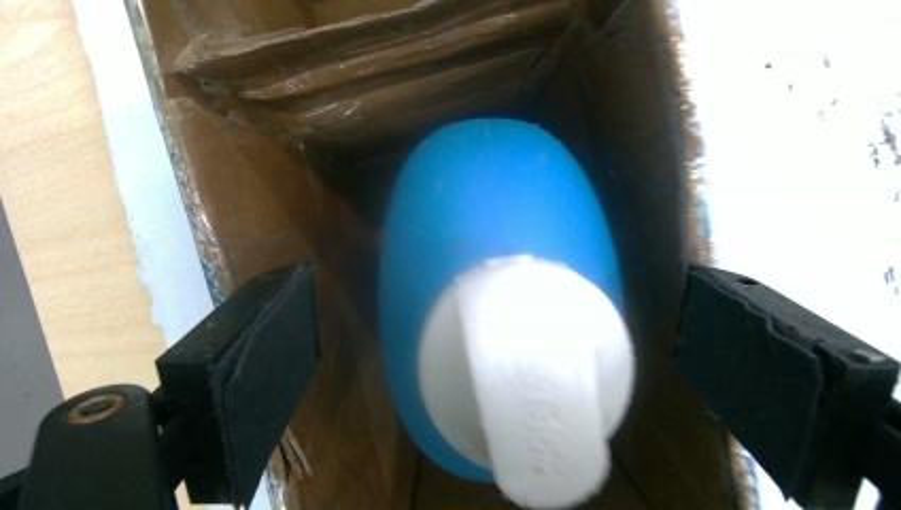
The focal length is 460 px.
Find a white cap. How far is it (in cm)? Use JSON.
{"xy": [528, 362], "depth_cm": 6.1}
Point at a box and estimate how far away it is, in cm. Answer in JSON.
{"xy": [304, 88], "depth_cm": 12.9}
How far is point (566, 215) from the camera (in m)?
0.093
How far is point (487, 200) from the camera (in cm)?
9.0
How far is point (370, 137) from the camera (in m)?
0.196
